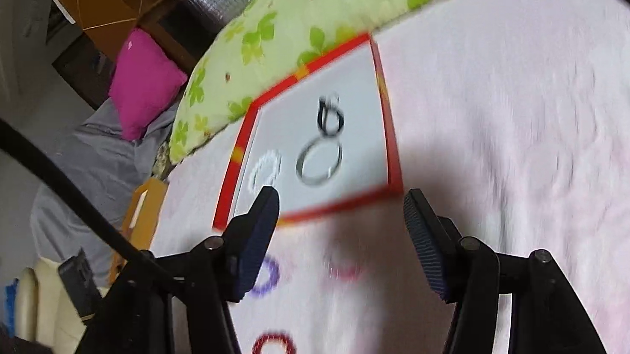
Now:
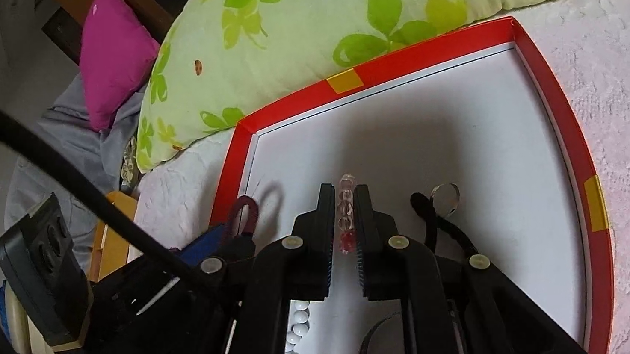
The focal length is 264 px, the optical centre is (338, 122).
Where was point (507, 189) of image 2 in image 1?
[356, 93]
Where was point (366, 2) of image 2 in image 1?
[309, 36]
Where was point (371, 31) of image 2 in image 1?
[312, 49]
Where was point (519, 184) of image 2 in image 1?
[361, 91]
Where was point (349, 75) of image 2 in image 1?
[304, 69]
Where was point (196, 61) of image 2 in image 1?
[226, 74]
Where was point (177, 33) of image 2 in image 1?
[209, 60]
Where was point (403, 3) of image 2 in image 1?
[325, 34]
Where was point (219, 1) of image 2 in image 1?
[238, 40]
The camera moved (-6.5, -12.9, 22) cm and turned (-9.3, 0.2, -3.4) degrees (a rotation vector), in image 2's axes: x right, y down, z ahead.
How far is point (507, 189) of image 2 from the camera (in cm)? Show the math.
Same point in image 1: (356, 93)
Lens distortion: too large to triangulate
Estimated depth ≈ 11.7 cm
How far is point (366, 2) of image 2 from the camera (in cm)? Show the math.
Same point in image 1: (309, 36)
Lens distortion: too large to triangulate
Estimated depth ≈ 19.1 cm
